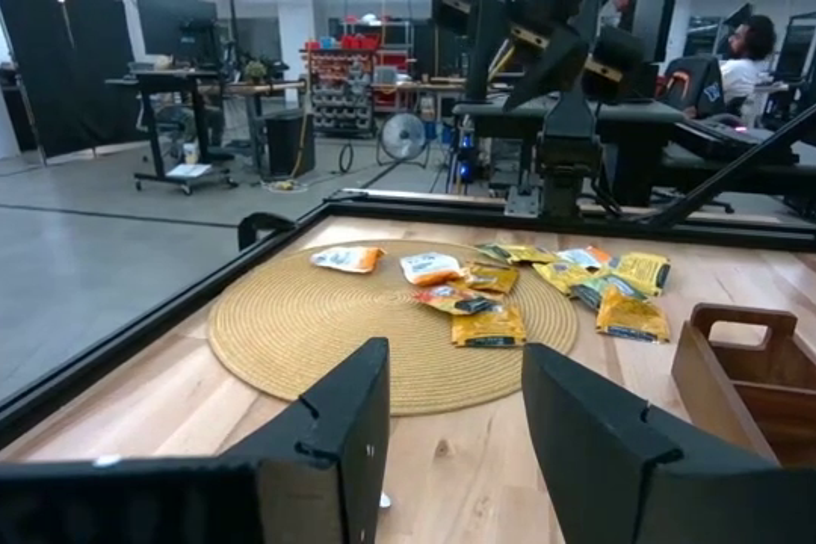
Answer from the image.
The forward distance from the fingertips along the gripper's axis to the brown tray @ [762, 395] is 172 millimeters.
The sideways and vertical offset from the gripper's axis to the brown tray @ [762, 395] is 211 millimeters right and 123 millimeters down.
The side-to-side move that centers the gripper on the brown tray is 211 millimeters right.
